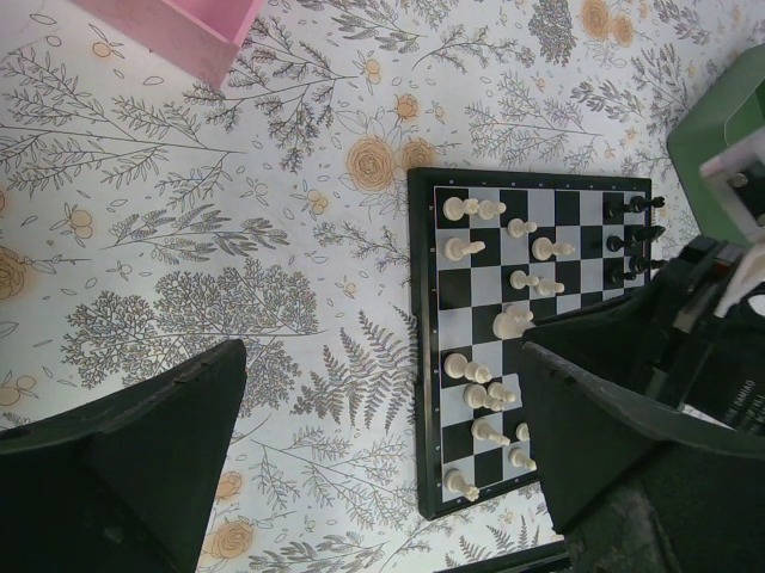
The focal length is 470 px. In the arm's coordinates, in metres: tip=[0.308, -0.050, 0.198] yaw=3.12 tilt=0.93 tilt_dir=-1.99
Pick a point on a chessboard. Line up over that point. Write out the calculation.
Chessboard: at (460, 295)
Going straight down, the gripper lands at: (252, 308)
Gap right in the image ≈ 0.160 m
Gap up in the image ≈ 0.008 m
Image right, in the arm's axes = (cos(yaw), sin(yaw)) = (cos(3.12), sin(3.12)) = (-1.000, 0.022)
Image up, in the arm's axes = (-sin(yaw), cos(yaw)) = (-0.022, -1.000)
Move = gap right × image right + gap up × image up = 0.160 × (-1.000, 0.022) + 0.008 × (-0.022, -1.000) = (-0.160, -0.004) m
New position = tip + move = (0.308, -0.050) + (-0.160, -0.004) = (0.148, -0.054) m
Distance to move = √((-0.160)² + (-0.004)²) = 0.160 m
Already lined up (within 0.02 m)? 0.160 ≥ 0.02, so no
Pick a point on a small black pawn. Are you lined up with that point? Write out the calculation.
Small black pawn: at (614, 244)
Going straight down, the gripper lands at: (252, 308)
Gap right in the image ≈ 0.340 m
Gap up in the image ≈ 0.057 m
Image right, in the arm's axes = (cos(yaw), sin(yaw)) = (cos(3.12), sin(3.12)) = (-1.000, 0.022)
Image up, in the arm's axes = (-sin(yaw), cos(yaw)) = (-0.022, -1.000)
Move = gap right × image right + gap up × image up = 0.340 × (-1.000, 0.022) + 0.057 × (-0.022, -1.000) = (-0.341, -0.050) m
New position = tip + move = (0.308, -0.050) + (-0.341, -0.050) = (-0.033, -0.100) m
Distance to move = √((-0.341)² + (-0.050)²) = 0.345 m
Lined up (within 0.02 m)? 0.345 ≥ 0.02, so no
